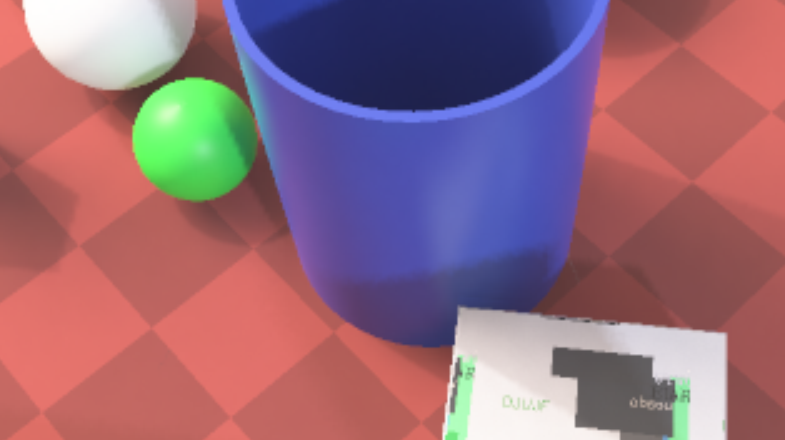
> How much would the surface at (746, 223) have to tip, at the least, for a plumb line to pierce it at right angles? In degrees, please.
0 degrees
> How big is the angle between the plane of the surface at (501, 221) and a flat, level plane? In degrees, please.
90 degrees
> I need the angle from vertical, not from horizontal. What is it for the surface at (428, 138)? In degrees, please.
0 degrees
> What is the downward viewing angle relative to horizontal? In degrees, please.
60 degrees
